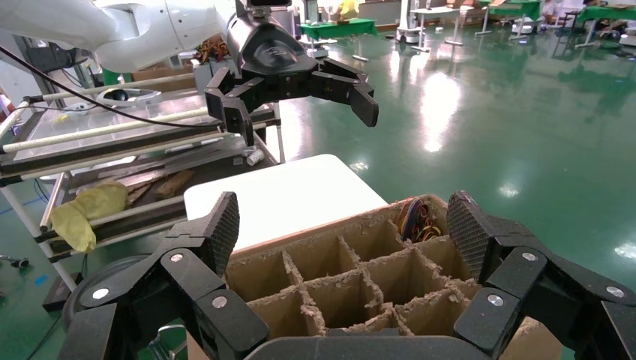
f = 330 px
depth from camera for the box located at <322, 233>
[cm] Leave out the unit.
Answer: 53.2
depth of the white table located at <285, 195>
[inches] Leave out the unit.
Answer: 43.0
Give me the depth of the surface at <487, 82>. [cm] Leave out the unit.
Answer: 402.1
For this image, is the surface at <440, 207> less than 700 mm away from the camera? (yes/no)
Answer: Yes
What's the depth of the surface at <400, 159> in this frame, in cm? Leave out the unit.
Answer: 255.8
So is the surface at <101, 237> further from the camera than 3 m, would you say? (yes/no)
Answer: No
